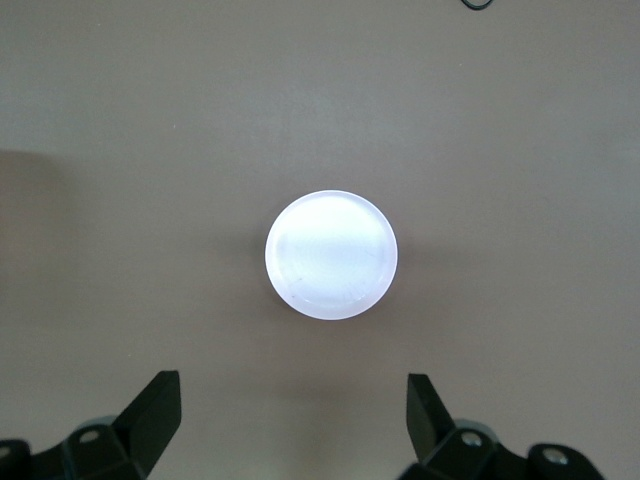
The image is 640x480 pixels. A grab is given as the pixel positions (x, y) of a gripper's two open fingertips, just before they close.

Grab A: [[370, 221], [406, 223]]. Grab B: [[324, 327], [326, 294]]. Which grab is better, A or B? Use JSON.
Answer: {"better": "B", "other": "slips"}

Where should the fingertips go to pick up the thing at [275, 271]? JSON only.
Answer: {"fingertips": [[260, 264], [287, 258]]}

